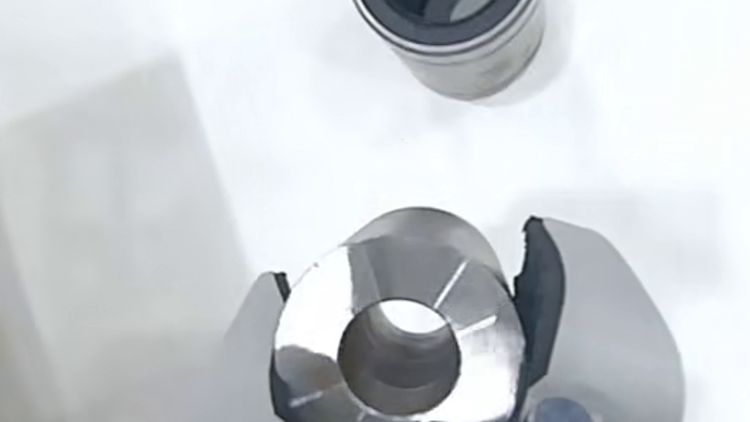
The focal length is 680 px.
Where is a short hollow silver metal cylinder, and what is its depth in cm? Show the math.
Pixel: (396, 340)
Edge pixels: (279, 386), (514, 308)
Apparent size = √((514 − 279)² + (386 − 308)²) = 248 px
Actual size ≈ 3.6 cm
Distance = focal length × actual size ÷ apparent size = 680 × 3.6 ÷ 248 = 9.9 cm
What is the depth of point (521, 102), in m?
0.233
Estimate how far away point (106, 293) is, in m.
0.274
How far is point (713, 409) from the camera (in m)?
0.232
